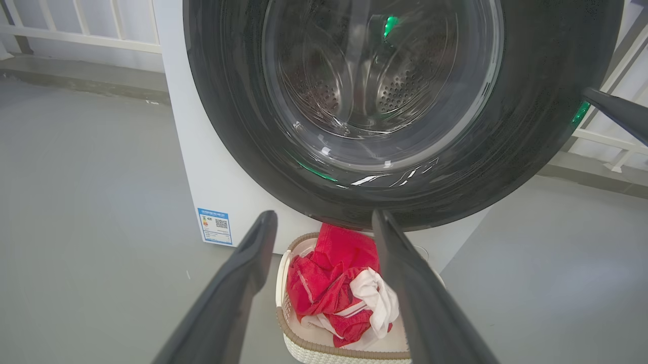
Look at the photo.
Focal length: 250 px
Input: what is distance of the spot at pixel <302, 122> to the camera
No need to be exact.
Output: 431 millimeters
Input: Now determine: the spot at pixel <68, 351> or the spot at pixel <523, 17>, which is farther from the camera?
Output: the spot at pixel <68, 351>
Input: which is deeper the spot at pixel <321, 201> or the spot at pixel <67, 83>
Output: the spot at pixel <67, 83>
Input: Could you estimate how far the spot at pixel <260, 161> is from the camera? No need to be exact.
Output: 419 millimeters
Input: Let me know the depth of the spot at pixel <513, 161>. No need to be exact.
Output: 333 millimeters
